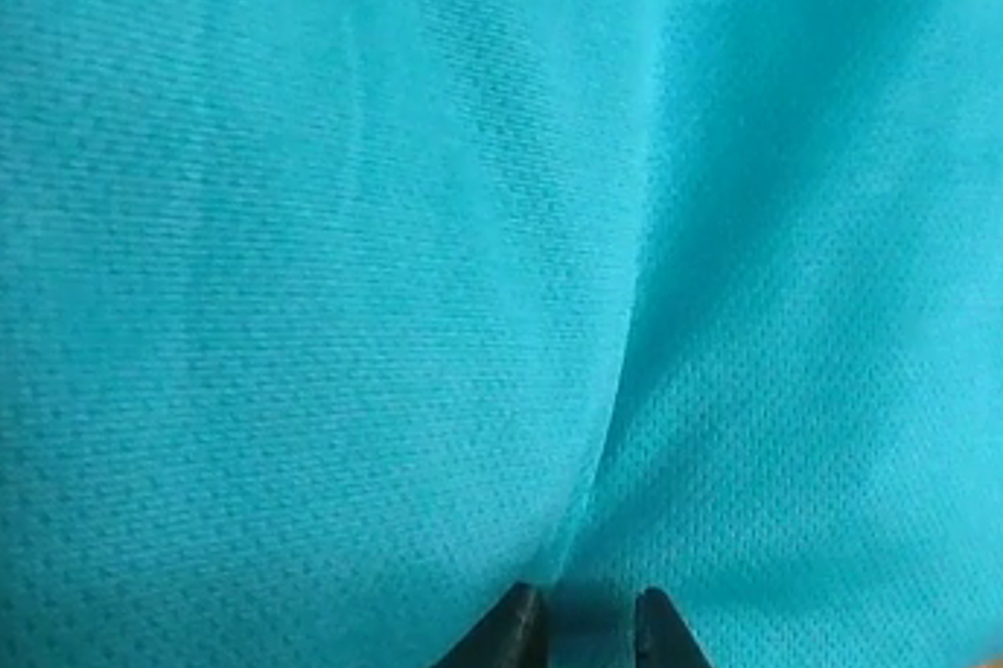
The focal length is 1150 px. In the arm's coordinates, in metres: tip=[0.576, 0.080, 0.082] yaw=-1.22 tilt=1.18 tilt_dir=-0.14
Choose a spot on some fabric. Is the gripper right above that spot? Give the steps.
Fabric: at (295, 205)
Where the gripper would land: (582, 612)
Offset right in the image ≈ -0.053 m
Offset up in the image ≈ 0.039 m
Image right, in the arm's axes = (cos(yaw), sin(yaw)) = (cos(-1.22), sin(-1.22)) = (0.344, -0.939)
Image up, in the arm's axes = (-sin(yaw), cos(yaw)) = (0.939, 0.344)
Move = offset right × image right + offset up × image up = -0.053 × (0.344, -0.939) + 0.039 × (0.939, 0.344) = (0.018, 0.063) m
New position = tip + move = (0.576, 0.080) + (0.018, 0.063) = (0.594, 0.143) m
Distance to move = √(0.018² + 0.063²) = 0.066 m
Lined up (within 0.02 m)? 0.066 ≥ 0.02, so no
